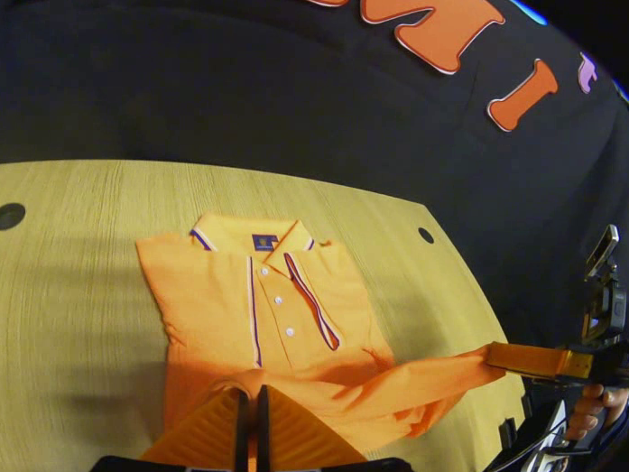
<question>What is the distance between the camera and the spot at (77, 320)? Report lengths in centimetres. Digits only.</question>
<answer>20.7</answer>
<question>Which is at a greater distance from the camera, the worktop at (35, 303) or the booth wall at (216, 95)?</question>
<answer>booth wall</answer>
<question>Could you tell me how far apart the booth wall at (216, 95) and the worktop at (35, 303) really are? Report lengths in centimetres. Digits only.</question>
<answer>41.0</answer>
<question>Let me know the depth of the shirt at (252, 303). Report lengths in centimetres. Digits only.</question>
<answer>32.4</answer>
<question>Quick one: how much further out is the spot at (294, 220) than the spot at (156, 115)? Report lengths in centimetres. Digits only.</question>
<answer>12.6</answer>
